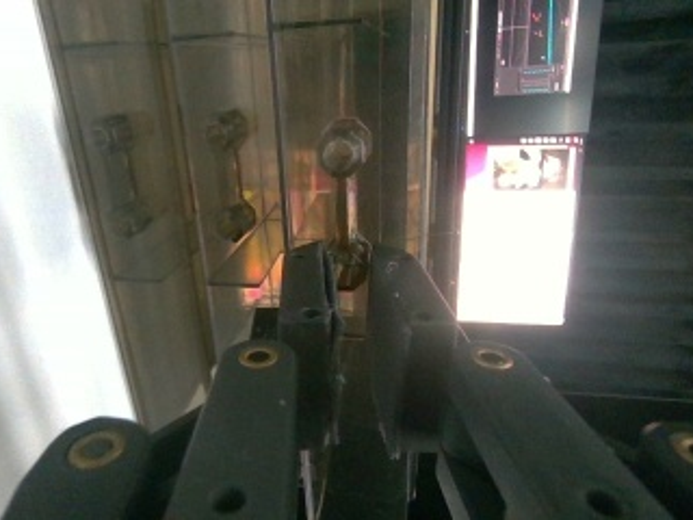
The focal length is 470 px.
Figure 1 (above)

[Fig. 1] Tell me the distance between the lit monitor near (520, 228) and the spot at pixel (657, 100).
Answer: approximately 0.66 m
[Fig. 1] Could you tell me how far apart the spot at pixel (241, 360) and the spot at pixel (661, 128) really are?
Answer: approximately 2.15 m
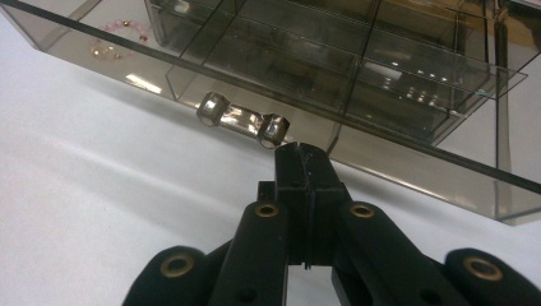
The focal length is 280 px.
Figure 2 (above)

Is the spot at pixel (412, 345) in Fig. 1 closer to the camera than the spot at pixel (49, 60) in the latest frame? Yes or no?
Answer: yes
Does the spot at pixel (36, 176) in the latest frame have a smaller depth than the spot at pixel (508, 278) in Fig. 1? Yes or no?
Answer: yes
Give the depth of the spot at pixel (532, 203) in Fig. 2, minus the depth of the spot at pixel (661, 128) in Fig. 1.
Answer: -1.72 m
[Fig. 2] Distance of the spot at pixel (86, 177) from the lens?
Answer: approximately 0.17 m
